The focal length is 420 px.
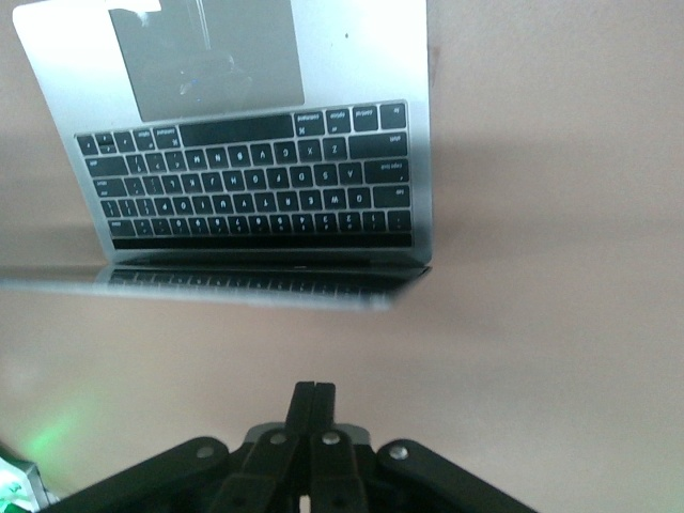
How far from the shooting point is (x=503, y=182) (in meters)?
0.28

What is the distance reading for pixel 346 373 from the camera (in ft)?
1.26

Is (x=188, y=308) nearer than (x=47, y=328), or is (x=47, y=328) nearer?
(x=188, y=308)

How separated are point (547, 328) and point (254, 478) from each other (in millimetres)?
287

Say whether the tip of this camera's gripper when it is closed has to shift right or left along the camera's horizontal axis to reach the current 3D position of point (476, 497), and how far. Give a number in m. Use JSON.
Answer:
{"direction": "right", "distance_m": 0.040}

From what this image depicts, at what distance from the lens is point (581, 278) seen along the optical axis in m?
0.30

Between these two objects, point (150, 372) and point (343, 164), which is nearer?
point (343, 164)

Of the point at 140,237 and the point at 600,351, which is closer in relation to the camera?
the point at 600,351

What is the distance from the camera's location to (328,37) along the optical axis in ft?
0.85

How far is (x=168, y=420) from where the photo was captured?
0.47 metres

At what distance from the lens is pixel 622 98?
24.6 centimetres

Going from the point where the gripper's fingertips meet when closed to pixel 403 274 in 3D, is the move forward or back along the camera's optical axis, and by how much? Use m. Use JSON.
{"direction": "forward", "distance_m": 0.147}

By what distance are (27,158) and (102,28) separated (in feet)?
0.48

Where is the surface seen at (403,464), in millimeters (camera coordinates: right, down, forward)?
(15, 52, 104)

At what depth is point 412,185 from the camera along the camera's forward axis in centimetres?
28.7

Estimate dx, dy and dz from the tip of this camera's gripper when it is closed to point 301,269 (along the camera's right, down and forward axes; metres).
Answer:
(-0.024, -0.050, 0.170)

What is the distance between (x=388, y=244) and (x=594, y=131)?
5.95 inches

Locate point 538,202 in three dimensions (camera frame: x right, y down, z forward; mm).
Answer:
(132, -38, 281)

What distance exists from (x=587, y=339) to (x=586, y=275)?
0.183 ft

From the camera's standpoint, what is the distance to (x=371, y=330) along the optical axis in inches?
14.05

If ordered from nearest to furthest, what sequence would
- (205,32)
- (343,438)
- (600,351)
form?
(343,438), (205,32), (600,351)

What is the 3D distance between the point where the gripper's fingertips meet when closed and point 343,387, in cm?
23.7

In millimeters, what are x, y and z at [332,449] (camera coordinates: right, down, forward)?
(-3, 52, 112)

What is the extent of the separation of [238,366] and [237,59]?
278 mm

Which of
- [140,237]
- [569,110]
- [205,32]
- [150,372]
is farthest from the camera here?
[150,372]

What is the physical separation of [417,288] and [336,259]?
6.9 cm

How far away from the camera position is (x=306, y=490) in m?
0.13
